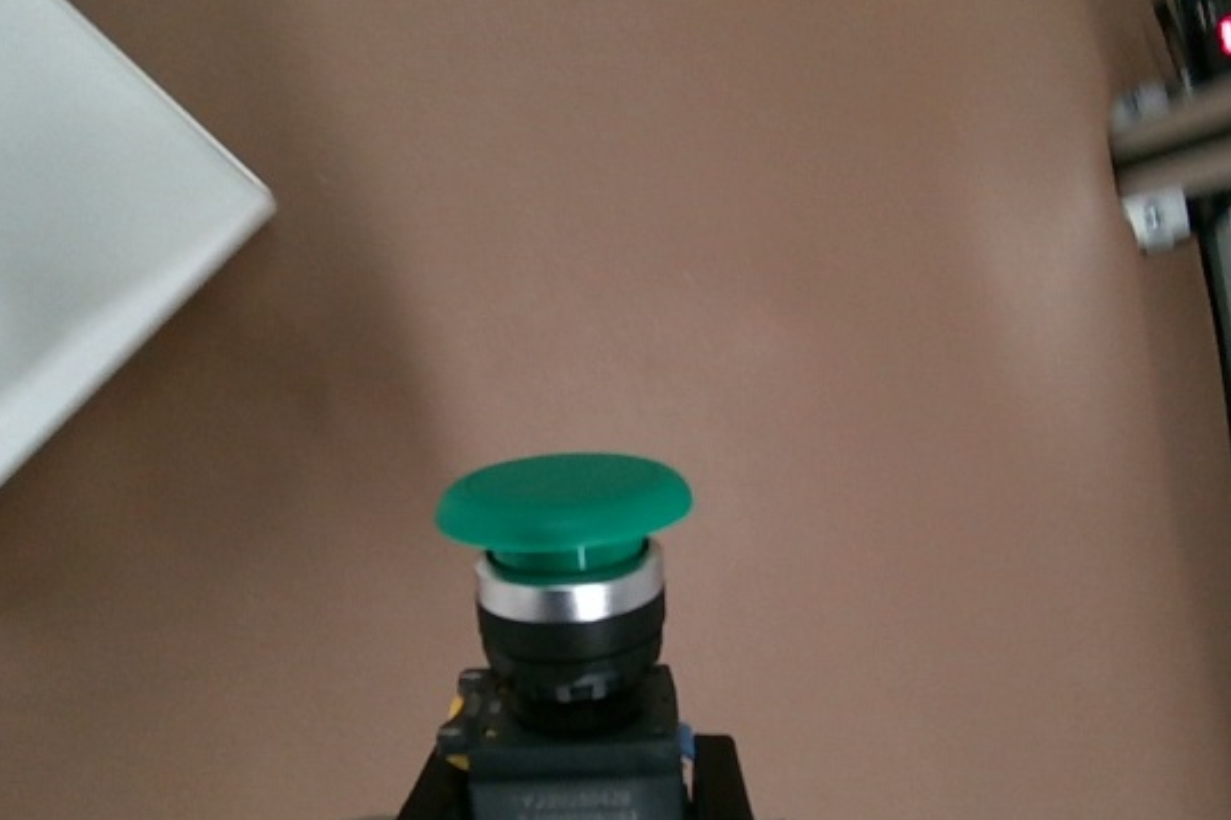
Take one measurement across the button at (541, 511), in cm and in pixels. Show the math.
Actual span ≈ 3.8 cm
Edges: (437, 511), (688, 511)
Apparent span = 688 - 437 = 251 px
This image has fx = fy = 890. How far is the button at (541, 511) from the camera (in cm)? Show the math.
Depth = focal length * actual span / apparent span = 890 * 3.8 / 251 = 13.5 cm
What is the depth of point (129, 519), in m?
0.377
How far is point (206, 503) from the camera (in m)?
0.383
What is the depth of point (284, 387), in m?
0.384
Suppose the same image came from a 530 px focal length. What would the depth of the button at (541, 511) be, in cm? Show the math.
Depth = focal length * actual span / apparent span = 530 * 3.8 / 251 = 8.0 cm
